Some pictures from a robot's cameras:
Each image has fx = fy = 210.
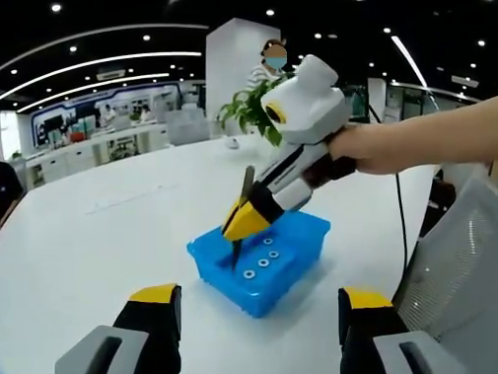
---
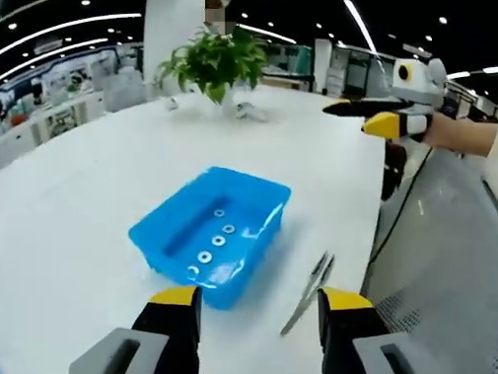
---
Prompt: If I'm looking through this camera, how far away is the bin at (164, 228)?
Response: ~226 millimeters

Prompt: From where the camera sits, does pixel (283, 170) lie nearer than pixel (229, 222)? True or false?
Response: false

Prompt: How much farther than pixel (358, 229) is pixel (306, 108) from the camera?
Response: ~724 millimeters

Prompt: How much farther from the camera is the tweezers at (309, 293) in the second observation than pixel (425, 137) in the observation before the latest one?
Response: 58 millimeters

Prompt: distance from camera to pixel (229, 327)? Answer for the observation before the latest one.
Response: ~193 millimeters

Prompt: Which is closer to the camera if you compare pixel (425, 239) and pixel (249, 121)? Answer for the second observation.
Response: pixel (425, 239)

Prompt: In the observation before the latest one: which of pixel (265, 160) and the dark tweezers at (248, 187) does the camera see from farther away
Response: pixel (265, 160)

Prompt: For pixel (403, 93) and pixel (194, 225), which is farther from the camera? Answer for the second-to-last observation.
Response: pixel (403, 93)

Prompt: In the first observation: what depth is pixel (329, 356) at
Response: ~145 millimeters

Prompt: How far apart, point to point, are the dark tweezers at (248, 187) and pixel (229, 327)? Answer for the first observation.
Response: ~158 millimeters

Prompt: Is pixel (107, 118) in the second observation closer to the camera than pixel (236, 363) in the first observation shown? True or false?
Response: false

